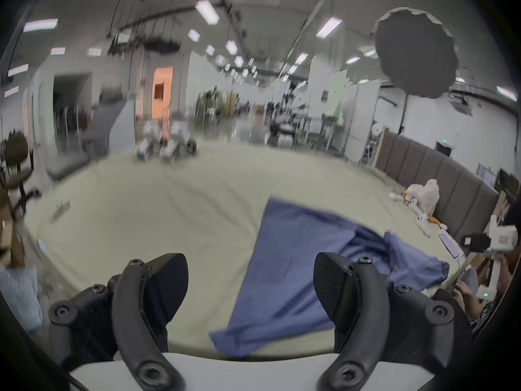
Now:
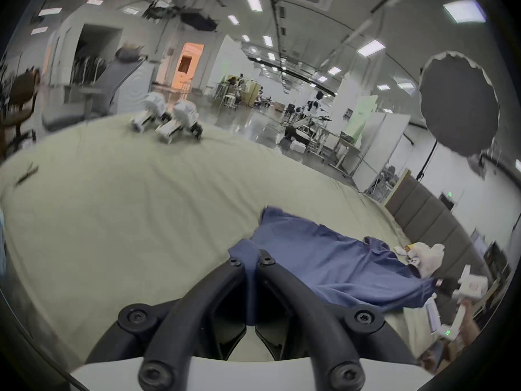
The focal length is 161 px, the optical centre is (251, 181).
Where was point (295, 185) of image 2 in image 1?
[283, 168]
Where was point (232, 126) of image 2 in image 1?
[220, 138]
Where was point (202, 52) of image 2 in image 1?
[173, 75]
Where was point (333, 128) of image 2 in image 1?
[314, 113]
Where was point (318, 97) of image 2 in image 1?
[292, 88]
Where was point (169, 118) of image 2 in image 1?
[166, 141]
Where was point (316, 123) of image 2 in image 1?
[297, 113]
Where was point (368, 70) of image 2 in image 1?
[333, 48]
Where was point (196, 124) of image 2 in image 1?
[190, 140]
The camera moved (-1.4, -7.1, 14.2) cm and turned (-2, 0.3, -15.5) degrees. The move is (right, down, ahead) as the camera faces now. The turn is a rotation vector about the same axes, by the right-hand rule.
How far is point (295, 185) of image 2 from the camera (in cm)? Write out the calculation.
Same point in image 1: (283, 168)
Lens distortion: small
Without the rotation = (283, 168) rotated by (2, -0.3, 15.5) degrees = (285, 171)
Parallax in y = 171 - 185 = -14 px
Pixels from centre = 171 - 181 = -10 px
Depth = (focal length * move down - pixels from centre * move ahead) / parallax = (161 * (-7.1) - (-10) * 14.2) / (-14) = (-1143.1 - (-142)) / (-14) = -1001.1 / (-14) = 71.5 cm
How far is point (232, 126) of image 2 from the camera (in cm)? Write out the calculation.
Same point in image 1: (220, 138)
Lens distortion: small
Without the rotation = (220, 138) rotated by (2, -0.3, 15.5) degrees = (232, 125)
Parallax in y = 125 - 126 = -1 px, too small to triangulate
Depth by eye ≈ 331.0 cm
